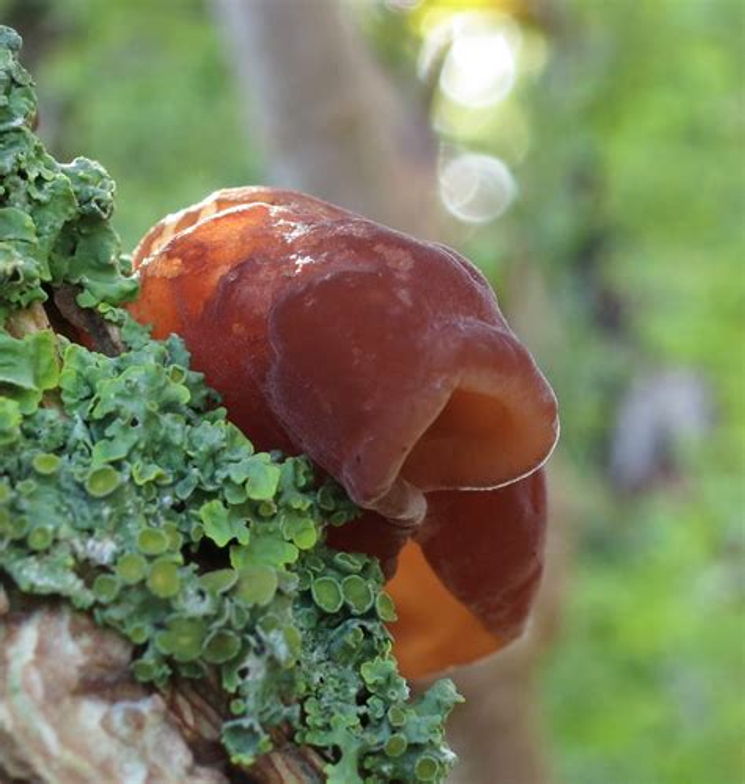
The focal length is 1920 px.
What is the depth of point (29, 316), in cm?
12.2
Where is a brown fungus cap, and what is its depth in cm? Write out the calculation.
Position in the image: (354, 355)
Opposite edges: (168, 217), (517, 478)
Apparent span = √((517 - 168)² + (478 - 217)²) = 436 px
True span ≈ 2.8 cm
Distance = focal length · true span / apparent span = 1920 · 2.8 / 436 = 12.3 cm
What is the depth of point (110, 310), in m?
0.126
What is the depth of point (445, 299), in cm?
12.2
